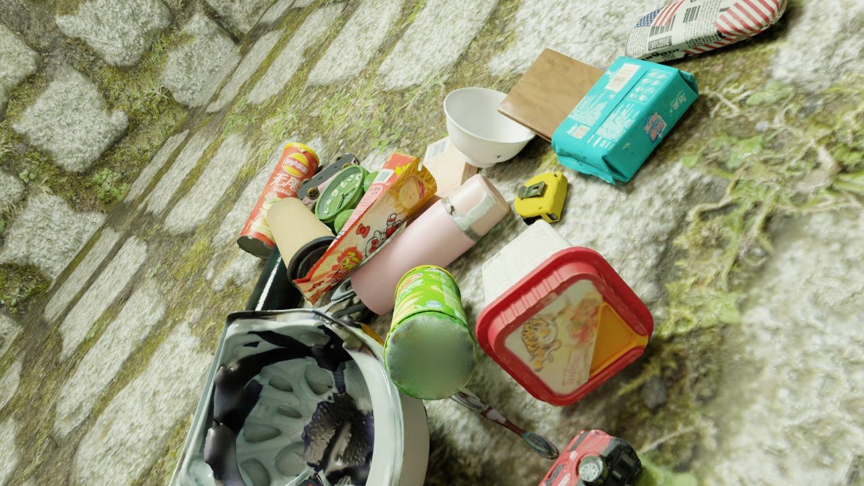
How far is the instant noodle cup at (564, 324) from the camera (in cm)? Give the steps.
Edge pixels: (497, 251), (609, 379)
True span across the view ~ 14.2 cm
Span in pixels = sqrt((609 - 497)**2 + (379 - 251)**2) = 170 px
Focal length ~ 620 px
Distance from the camera = focal length * true span / span in pixels = 620 * 14.2 / 170 = 51.8 cm
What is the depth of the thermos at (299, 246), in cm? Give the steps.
Edge pixels: (267, 211), (318, 260)
True span across the view ~ 10.1 cm
Span in pixels = sqrt((318 - 267)**2 + (260 - 211)**2) = 71 px
Distance from the camera = focal length * true span / span in pixels = 620 * 10.1 / 71 = 88.2 cm
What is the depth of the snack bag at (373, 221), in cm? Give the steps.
Edge pixels: (422, 163), (298, 289)
True span across the view ~ 21.2 cm
Span in pixels = sqrt((422 - 298)**2 + (289 - 163)**2) = 177 px
Distance from the camera = focal length * true span / span in pixels = 620 * 21.2 / 177 = 74.3 cm
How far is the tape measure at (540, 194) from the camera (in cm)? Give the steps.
Edge pixels: (515, 198), (566, 198)
True span across the view ~ 5.5 cm
Span in pixels = 566 - 515 = 51 px
Distance from the camera = focal length * true span / span in pixels = 620 * 5.5 / 51 = 66.9 cm
